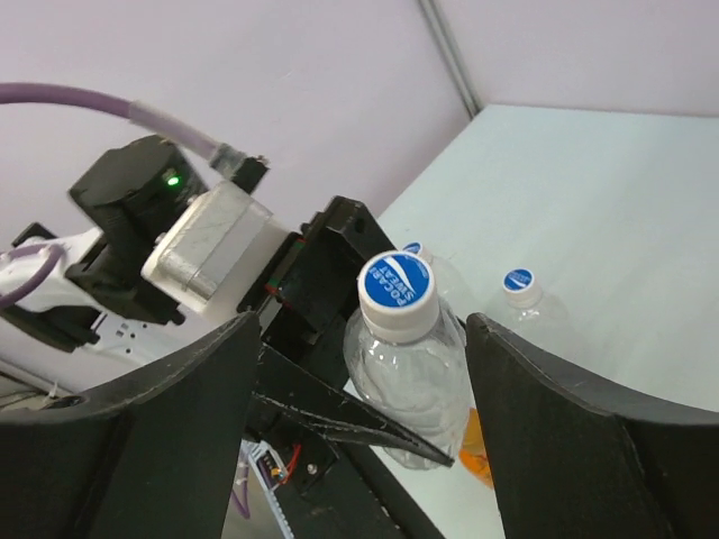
If the gripper moved sideways into the orange bottle at (473, 454), which side of the gripper, right or left, would trail behind the contact, as the camera sees it? Left.
Suppose the orange bottle at (473, 454) gets flicked horizontally so it crosses the whole picture before leaving. Does it go left or right? Left.
